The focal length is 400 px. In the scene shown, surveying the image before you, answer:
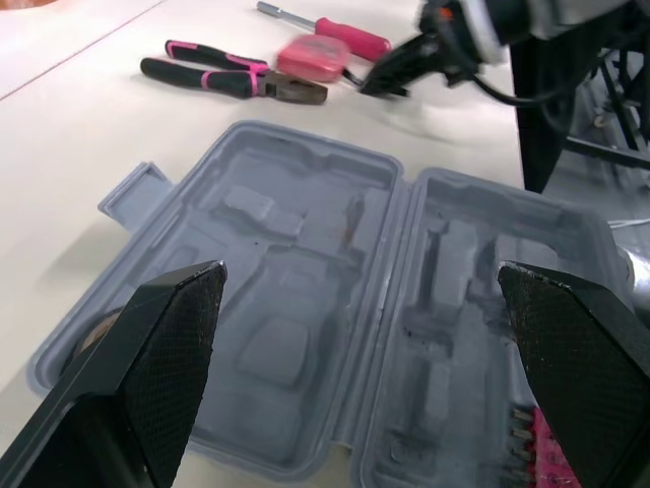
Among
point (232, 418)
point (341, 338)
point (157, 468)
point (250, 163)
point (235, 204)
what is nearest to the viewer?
point (157, 468)

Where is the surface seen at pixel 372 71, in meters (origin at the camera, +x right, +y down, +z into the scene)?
(0.037, -0.148, 0.339)

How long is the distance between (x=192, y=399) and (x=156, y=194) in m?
0.160

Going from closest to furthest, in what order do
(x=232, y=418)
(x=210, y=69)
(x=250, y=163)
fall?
(x=232, y=418) → (x=250, y=163) → (x=210, y=69)

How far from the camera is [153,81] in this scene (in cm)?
33.0

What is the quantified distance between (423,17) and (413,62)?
1.25 inches

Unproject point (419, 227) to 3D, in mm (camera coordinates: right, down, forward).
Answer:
(52, -10, 228)

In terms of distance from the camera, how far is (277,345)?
0.183m

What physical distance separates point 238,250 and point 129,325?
0.150 metres

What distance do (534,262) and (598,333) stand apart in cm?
16.8

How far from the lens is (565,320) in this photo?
75 millimetres

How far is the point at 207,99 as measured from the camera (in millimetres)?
323

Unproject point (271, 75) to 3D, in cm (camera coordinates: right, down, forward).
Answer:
(-4.7, -14.2, 33.3)

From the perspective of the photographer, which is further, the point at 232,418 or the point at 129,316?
the point at 232,418

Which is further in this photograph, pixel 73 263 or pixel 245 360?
pixel 73 263

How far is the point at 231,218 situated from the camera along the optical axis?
0.228m

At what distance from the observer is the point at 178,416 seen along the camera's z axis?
7.1 cm

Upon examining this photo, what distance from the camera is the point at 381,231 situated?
222 millimetres

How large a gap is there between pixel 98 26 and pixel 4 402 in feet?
1.156

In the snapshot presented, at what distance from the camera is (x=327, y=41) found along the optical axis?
1.250ft

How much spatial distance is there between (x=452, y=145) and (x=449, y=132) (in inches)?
0.75

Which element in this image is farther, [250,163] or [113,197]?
[250,163]

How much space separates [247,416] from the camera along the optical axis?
6.37 inches
